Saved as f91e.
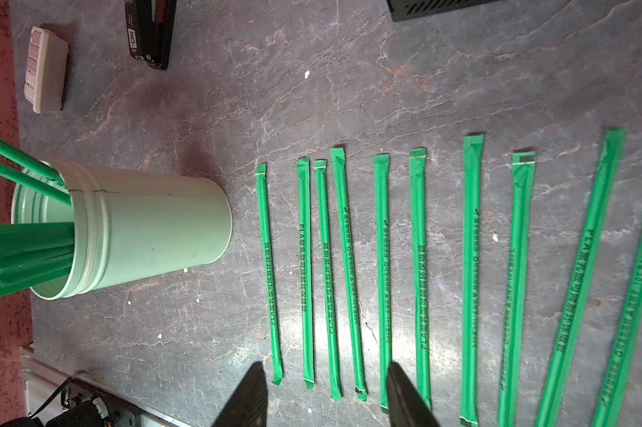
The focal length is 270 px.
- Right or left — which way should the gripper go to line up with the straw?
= left
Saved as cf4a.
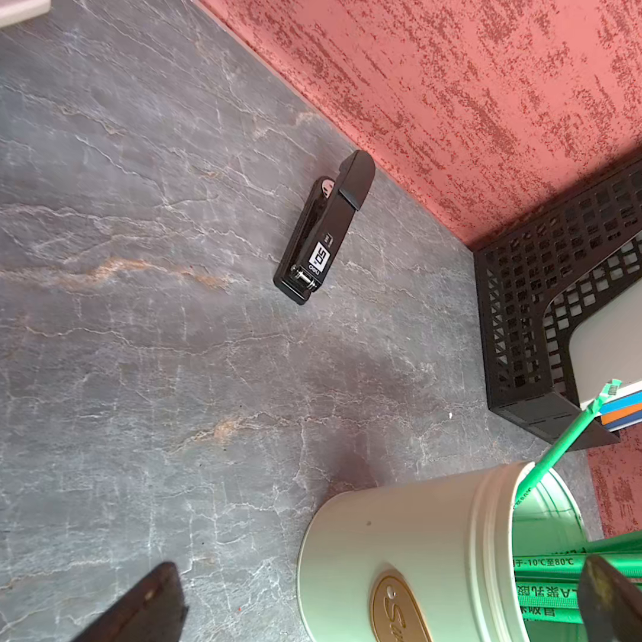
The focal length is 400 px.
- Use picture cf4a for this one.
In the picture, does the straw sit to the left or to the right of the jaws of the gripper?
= right
